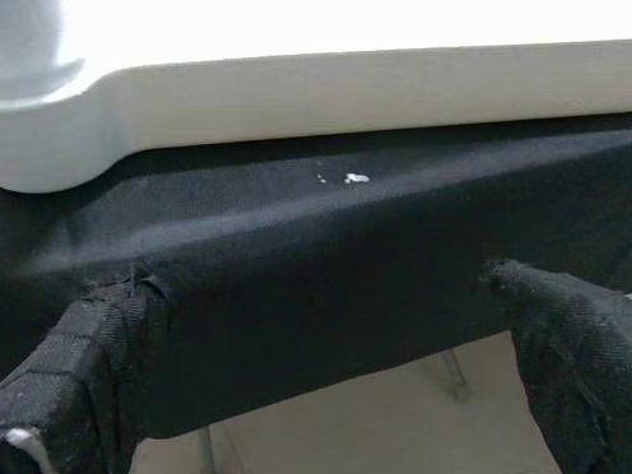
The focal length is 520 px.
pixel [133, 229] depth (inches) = 6.3
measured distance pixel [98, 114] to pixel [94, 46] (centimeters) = 2.1
